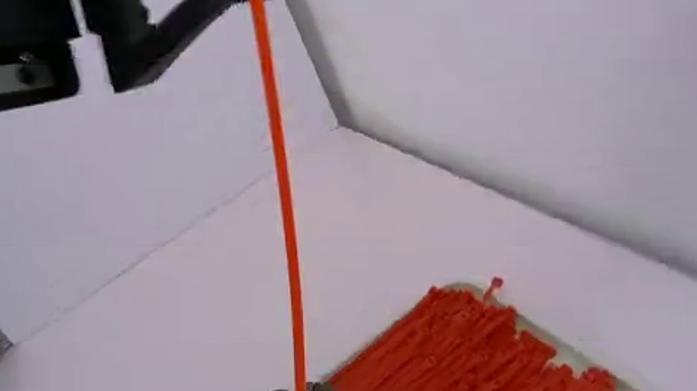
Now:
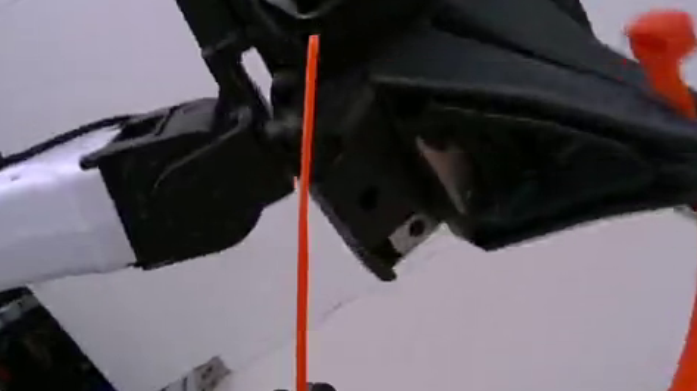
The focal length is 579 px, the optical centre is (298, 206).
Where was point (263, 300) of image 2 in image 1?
[48, 266]
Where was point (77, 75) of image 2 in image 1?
out of view
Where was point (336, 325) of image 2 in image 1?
[127, 286]
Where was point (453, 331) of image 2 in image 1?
[239, 280]
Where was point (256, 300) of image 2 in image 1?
[40, 266]
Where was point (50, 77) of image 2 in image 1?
out of view
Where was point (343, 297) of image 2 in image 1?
[134, 258]
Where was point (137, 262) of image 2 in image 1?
moved
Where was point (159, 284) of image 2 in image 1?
out of view
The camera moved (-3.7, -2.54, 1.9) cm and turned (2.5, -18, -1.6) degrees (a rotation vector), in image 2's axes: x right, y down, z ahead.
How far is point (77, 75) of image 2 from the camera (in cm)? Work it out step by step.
Match in image 1: out of view, so can't triangulate
Depth by eye ≈ 73.6 cm
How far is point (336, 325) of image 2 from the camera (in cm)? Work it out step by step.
Match in image 1: (127, 286)
Lens distortion: small
Corrected for the turn = (127, 286) rotated by (-2.5, 18, 1.6) degrees = (311, 306)
Parallax in x = 311 - 336 = -25 px
Pixels from centre = 311 - 298 = 13 px
Depth = (focal length * move right - pixels from centre * move ahead) / parallax = (579 * (-3.7) - 13 * 1.9) / (-25) = (-2142.3 - 24.7) / (-25) = -2167 / (-25) = 86.7 cm
